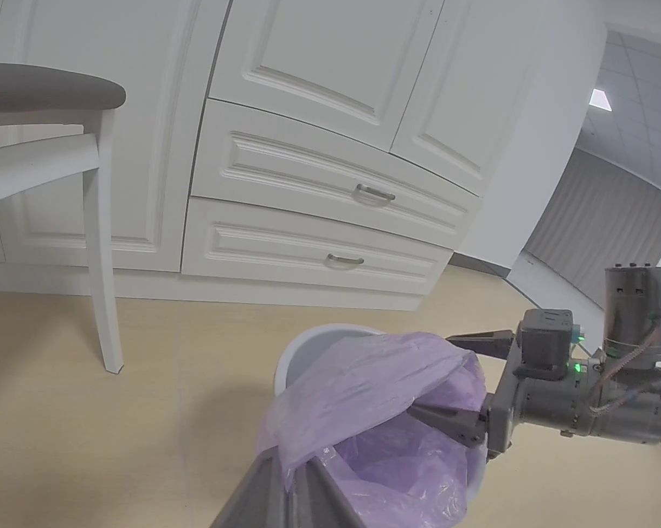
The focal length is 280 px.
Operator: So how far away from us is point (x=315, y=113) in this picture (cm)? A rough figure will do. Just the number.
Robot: 52
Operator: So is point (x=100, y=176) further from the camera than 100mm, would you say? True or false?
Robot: True.
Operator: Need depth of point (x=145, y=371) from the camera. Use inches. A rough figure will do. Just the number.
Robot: 16
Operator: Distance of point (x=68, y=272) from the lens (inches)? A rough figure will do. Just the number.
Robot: 18
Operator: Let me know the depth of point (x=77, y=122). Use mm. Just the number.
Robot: 215
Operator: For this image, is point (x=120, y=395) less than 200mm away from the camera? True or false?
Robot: False.
